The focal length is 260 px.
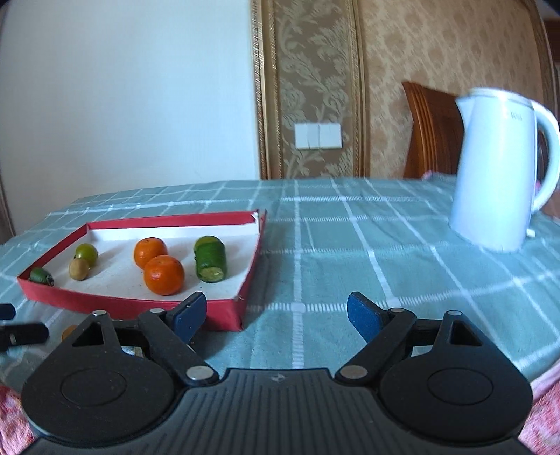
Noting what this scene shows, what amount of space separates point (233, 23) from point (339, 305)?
38.28 inches

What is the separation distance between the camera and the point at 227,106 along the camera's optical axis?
0.837 metres

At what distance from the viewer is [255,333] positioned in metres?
0.200

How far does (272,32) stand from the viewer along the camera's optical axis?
0.682 metres

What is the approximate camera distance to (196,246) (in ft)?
0.939

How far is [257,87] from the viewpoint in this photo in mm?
747

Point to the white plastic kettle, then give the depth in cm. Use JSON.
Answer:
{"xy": [497, 175], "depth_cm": 25.6}

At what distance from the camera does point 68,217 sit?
1.706 ft

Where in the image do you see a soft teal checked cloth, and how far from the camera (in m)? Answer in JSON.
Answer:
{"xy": [350, 245], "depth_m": 0.329}

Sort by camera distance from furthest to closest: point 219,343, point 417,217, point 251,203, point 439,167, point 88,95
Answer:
1. point 439,167
2. point 88,95
3. point 251,203
4. point 417,217
5. point 219,343

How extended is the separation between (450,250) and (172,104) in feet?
3.011

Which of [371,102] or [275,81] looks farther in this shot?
[371,102]

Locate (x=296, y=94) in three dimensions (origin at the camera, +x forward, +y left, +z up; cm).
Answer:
(79.2, -6.5, 46.8)

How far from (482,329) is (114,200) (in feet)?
2.575

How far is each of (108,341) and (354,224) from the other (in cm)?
36.9

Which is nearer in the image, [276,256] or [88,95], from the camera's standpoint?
[276,256]

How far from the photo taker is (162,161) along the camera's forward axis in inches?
34.01

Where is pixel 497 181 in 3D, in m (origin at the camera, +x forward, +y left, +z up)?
(0.258, -0.301, 0.071)

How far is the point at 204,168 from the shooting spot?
90.7 centimetres
